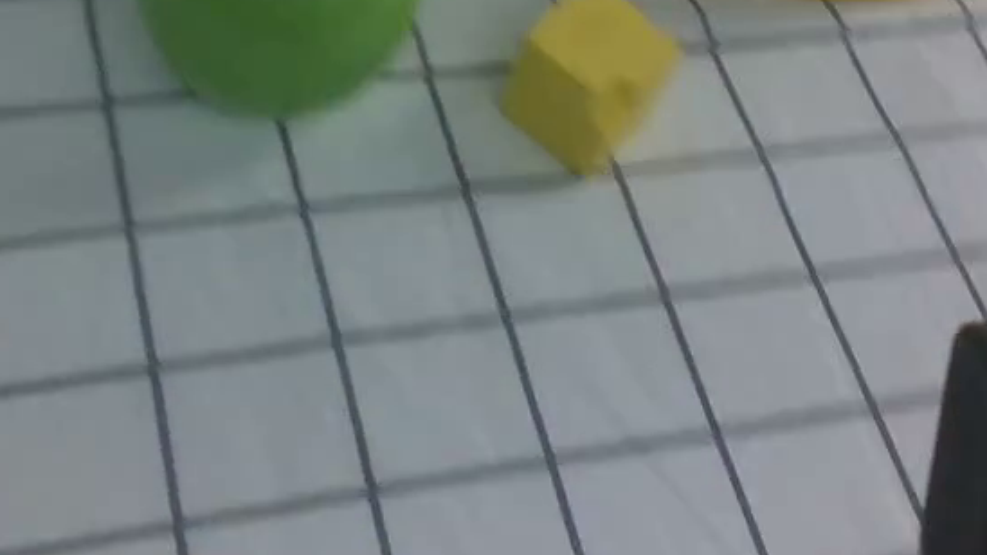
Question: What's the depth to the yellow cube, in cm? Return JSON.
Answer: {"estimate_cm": 47.0}

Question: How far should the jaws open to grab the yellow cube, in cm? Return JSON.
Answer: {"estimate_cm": 4.4}

